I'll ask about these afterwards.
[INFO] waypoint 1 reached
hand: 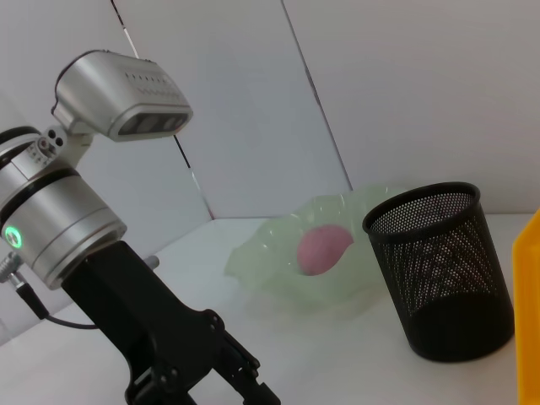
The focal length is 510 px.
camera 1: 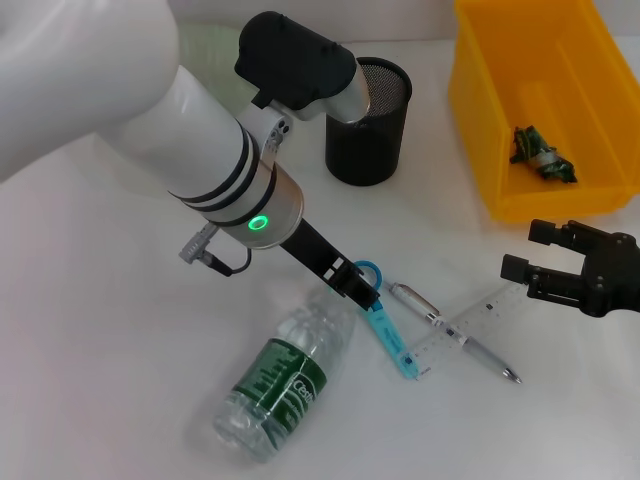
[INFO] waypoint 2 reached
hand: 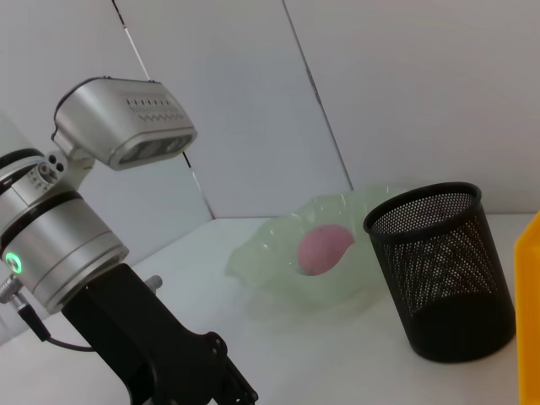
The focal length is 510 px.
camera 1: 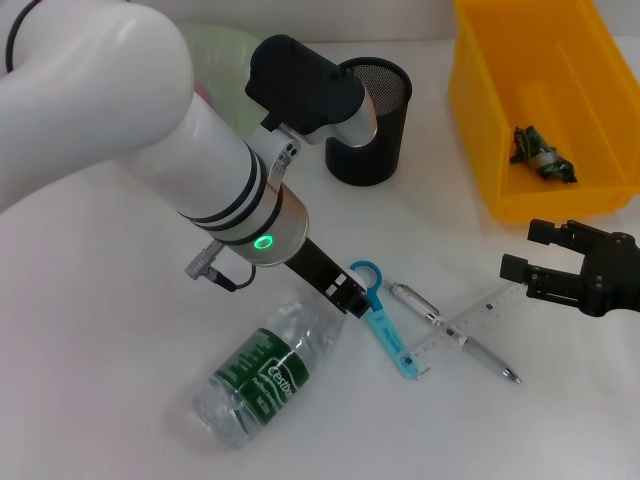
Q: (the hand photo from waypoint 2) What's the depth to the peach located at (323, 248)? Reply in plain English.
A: I'd say 541 mm.
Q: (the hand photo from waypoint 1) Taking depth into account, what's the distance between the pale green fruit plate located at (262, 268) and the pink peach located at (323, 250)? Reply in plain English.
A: Roughly 79 mm.
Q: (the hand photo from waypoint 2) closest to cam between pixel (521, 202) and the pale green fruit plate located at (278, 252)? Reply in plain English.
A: It's pixel (521, 202).
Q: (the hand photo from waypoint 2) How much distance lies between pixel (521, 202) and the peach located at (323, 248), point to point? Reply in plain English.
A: Close to 202 mm.
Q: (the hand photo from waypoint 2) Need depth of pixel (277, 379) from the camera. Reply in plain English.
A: Depth: 419 mm.
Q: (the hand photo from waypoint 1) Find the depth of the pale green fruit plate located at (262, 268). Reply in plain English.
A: That's 578 mm.
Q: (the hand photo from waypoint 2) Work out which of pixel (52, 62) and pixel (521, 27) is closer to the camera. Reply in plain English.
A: Pretty sure it's pixel (521, 27).
